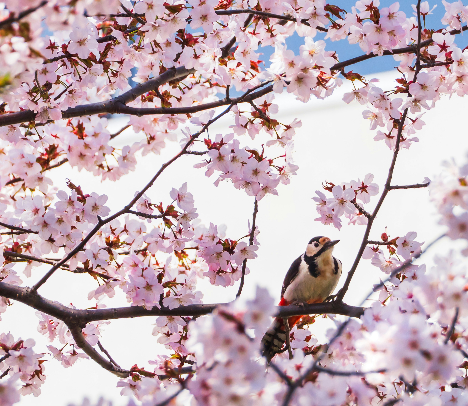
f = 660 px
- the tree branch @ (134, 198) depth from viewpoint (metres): 0.907
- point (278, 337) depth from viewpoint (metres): 1.082
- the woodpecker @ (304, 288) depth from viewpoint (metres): 1.118
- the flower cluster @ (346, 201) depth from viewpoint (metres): 0.960
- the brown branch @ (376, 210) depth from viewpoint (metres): 0.852
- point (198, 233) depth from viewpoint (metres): 0.971
